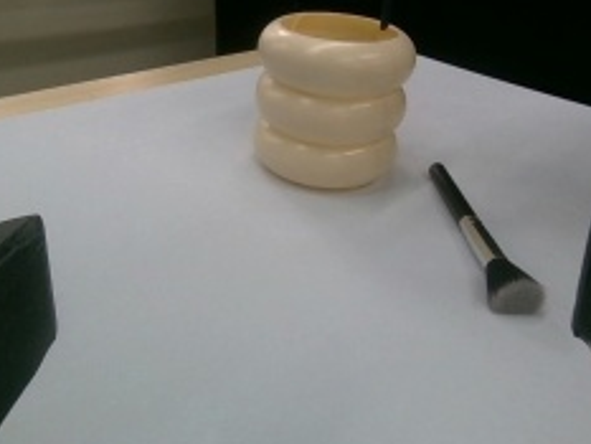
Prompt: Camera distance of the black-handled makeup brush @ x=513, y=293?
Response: 26.6 centimeters

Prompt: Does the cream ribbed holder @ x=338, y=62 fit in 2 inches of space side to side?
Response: no

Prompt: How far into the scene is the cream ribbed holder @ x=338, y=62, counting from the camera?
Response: 31.9 centimeters

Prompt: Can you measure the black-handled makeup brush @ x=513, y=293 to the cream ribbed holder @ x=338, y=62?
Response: 15.6 centimeters

